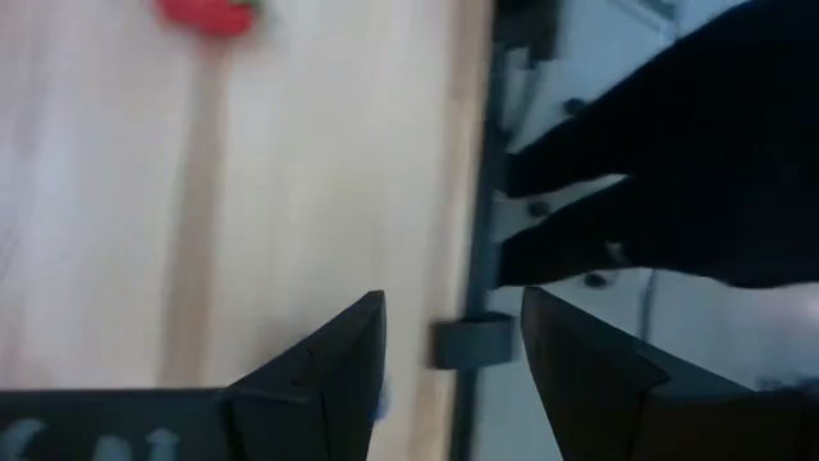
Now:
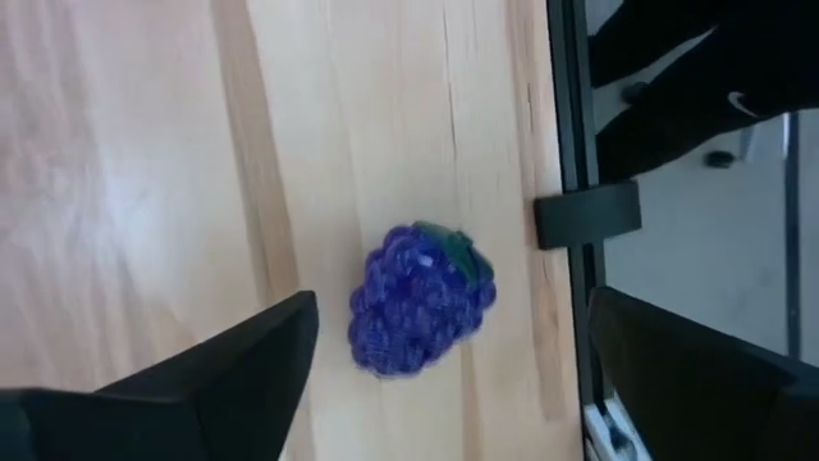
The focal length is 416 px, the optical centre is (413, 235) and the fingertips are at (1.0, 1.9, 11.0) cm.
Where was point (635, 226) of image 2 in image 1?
[506, 359]
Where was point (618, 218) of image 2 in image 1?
[496, 351]
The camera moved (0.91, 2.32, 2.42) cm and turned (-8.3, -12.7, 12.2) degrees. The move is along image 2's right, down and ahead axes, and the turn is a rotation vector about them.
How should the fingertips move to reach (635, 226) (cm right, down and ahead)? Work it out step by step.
Match in image 1: (506, 359)
Lens distortion: small
Corrected for the turn = (506, 359) rotated by (8.3, 12.7, -12.2) degrees = (624, 270)
Shift in y = 270 - 226 = 44 px
Pixels from centre = 270 - 235 = 35 px
Depth = (focal length * move down - pixels from centre * move ahead) / shift = (416 * 2.32 - 35 * 2.42) / 44 = (965.12 - 84.7) / 44 = 880.42 / 44 = 20.0 cm
Right of the camera = (x - centre x) * depth / focal length = (635 - 413) * 20.0 / 416 = 10.7 cm
Down from the camera = (y - centre y) * depth / focal length = (226 - 235) * 20.0 / 416 = -0.4 cm
Offset = (right, down, depth) - fingertips = (10.7, -0.4, 20.0) - (1.0, 1.9, 11.0) = (9.7, -2.3, 9.0) cm
If I closed now, would that point be between the fingertips? no
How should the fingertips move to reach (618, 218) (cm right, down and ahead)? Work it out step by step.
Match in image 1: (496, 351)
Lens distortion: small
Corrected for the turn = (496, 351) rotated by (8.3, 12.7, -12.2) degrees = (612, 264)
Shift in y = 264 - 218 = 46 px
Pixels from centre = 264 - 235 = 29 px
Depth = (focal length * move down - pixels from centre * move ahead) / shift = (416 * 2.32 - 29 * 2.42) / 46 = (965.12 - 70.18) / 46 = 894.94 / 46 = 19.5 cm
Right of the camera = (x - centre x) * depth / focal length = (618 - 413) * 19.5 / 416 = 9.6 cm
Down from the camera = (y - centre y) * depth / focal length = (218 - 235) * 19.5 / 416 = -0.8 cm
Offset = (right, down, depth) - fingertips = (9.6, -0.8, 19.5) - (1.0, 1.9, 11.0) = (8.6, -2.7, 8.5) cm
If I closed now, would that point be between the fingertips? no
